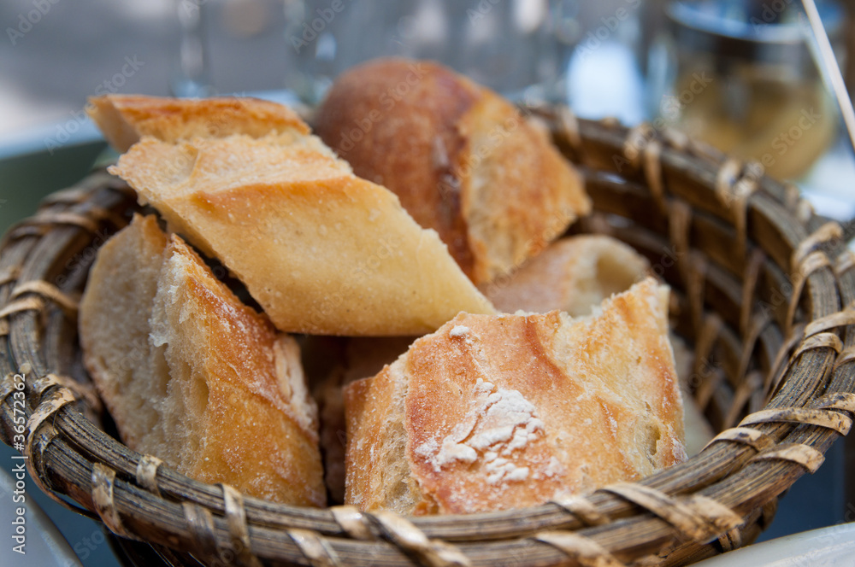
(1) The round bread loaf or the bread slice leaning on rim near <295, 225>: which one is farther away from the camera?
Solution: the round bread loaf
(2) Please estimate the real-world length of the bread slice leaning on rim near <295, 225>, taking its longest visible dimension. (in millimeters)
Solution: approx. 105mm
